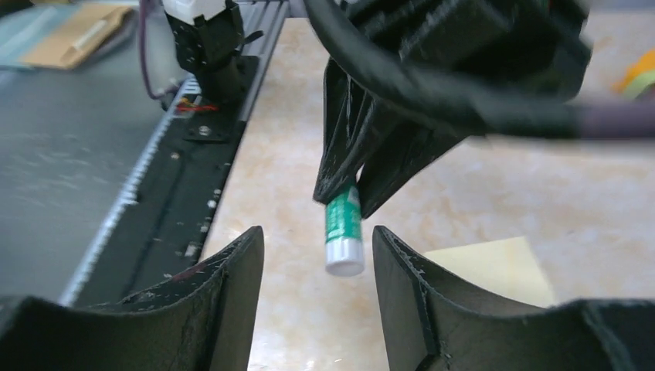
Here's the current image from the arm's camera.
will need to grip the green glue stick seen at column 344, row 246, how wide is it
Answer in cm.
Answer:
1.7 cm
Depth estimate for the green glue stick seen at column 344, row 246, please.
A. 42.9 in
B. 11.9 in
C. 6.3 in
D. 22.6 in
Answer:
C
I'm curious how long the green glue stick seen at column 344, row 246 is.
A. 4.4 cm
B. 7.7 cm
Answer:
A
